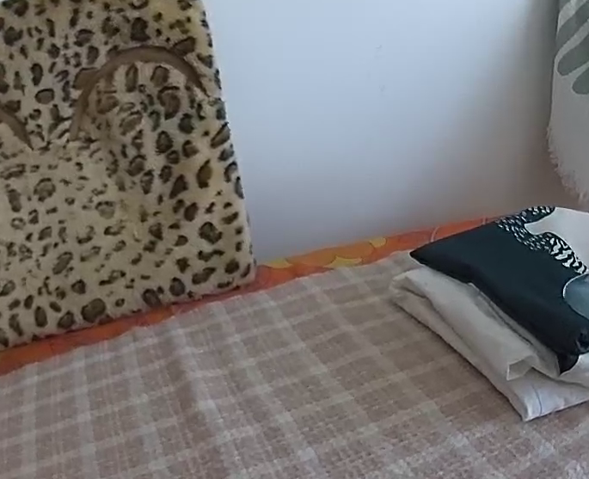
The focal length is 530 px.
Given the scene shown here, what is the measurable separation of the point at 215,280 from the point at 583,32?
2.160ft

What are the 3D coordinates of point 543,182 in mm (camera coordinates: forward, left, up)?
(840, -424, 114)

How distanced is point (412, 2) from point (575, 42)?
27.3 cm

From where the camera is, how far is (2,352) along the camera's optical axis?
0.47 meters

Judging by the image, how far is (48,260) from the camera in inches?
19.32

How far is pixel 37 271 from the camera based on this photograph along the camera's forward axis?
48.7 centimetres

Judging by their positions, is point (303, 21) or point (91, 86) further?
point (303, 21)

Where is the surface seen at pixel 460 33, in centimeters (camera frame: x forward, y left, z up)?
(70.2, -23.0, 30.8)

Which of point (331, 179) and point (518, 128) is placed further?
point (518, 128)

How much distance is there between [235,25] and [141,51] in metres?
0.13

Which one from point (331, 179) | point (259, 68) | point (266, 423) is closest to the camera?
point (266, 423)

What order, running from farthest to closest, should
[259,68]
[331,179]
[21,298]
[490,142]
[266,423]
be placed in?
[490,142], [331,179], [259,68], [21,298], [266,423]

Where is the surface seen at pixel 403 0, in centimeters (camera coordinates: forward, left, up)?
(65.6, -13.9, 33.1)

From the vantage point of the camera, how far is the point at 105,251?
509mm

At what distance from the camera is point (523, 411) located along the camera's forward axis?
331mm

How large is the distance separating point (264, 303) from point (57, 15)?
36.5cm

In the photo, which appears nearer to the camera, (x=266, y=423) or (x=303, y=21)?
(x=266, y=423)

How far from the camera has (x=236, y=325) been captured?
0.47 meters

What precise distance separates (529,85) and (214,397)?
2.273ft

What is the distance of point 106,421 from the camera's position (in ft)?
1.19

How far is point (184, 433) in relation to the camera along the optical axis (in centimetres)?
34.7

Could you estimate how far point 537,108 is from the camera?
0.79 m

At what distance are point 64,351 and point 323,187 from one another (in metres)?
0.38
